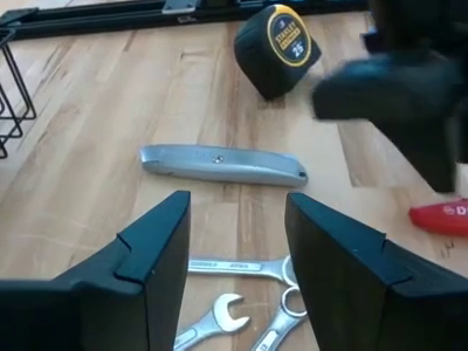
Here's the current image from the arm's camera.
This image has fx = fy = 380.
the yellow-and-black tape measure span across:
8.0 cm
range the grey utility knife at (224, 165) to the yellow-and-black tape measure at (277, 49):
13.2 cm
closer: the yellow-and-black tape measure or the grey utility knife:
the grey utility knife
